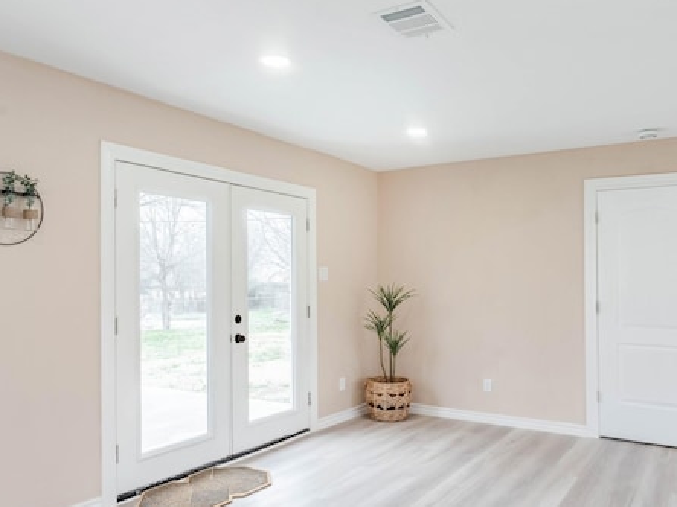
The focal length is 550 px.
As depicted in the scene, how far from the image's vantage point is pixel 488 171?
501 centimetres

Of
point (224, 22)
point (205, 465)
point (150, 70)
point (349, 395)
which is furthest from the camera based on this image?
point (349, 395)

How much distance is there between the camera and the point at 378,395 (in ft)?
16.4

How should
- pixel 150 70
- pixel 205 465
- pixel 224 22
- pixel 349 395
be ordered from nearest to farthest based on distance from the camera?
pixel 224 22
pixel 150 70
pixel 205 465
pixel 349 395

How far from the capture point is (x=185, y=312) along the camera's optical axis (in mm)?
3670

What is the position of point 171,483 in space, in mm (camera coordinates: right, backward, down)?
(-1055, -3518, 1465)

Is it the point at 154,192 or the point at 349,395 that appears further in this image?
the point at 349,395

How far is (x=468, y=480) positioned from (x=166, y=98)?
3.13 m

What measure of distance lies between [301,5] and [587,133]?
109 inches

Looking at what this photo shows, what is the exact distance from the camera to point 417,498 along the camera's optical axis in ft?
10.7

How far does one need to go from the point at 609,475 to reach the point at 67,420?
11.1ft

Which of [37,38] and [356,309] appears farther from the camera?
[356,309]

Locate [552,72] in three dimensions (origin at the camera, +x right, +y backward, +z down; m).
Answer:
(1.16, -2.90, -0.98)

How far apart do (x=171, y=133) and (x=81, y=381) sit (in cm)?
162

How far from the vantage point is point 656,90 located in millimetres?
3127

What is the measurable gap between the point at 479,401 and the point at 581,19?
11.9 ft

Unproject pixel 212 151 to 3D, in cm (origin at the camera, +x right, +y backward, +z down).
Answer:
(-87, -391, -71)

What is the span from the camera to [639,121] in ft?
12.2

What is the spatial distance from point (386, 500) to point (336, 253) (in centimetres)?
239

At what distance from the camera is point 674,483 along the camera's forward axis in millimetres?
3360

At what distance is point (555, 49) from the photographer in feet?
8.55

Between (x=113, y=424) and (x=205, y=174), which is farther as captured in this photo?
(x=205, y=174)

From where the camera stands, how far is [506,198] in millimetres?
4900
